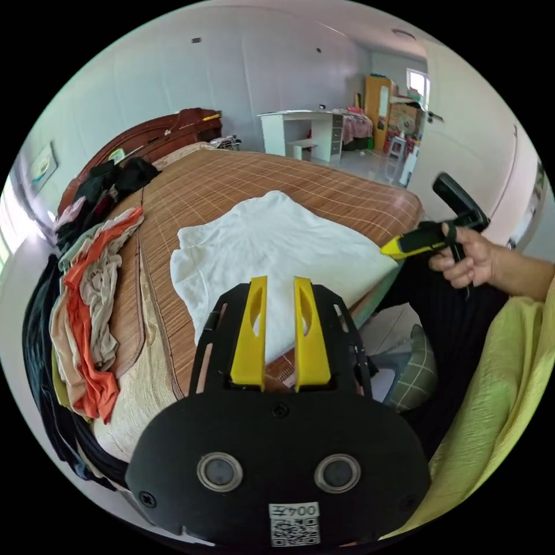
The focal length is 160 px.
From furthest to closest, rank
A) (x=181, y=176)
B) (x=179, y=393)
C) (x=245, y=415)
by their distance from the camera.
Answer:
(x=181, y=176)
(x=179, y=393)
(x=245, y=415)

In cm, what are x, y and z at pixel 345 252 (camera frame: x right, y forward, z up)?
(12.2, 28.5, 5.6)

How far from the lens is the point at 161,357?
237 millimetres

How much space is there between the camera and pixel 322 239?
1.077ft

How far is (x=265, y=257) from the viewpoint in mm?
324

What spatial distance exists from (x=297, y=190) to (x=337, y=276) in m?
0.444

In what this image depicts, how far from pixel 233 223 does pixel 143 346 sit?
0.379 meters

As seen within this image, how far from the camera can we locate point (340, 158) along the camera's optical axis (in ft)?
8.731

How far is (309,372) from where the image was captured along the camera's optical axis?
63 mm

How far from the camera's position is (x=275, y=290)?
25.4 centimetres

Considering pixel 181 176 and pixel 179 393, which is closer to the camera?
pixel 179 393

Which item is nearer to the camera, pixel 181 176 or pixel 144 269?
pixel 144 269

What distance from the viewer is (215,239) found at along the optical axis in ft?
1.302

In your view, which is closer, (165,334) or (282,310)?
(282,310)

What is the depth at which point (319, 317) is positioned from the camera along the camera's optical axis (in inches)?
3.46

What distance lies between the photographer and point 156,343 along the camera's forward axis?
0.862 feet

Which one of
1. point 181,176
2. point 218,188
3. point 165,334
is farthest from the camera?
point 181,176

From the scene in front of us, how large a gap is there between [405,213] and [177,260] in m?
0.636

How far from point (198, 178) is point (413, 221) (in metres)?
1.104

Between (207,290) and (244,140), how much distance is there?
3108mm

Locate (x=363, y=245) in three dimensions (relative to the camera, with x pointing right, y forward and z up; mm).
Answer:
(160, 281, 70)

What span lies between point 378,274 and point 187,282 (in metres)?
0.351

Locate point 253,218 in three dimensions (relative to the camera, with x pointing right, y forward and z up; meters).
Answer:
(-0.071, 0.424, 0.175)
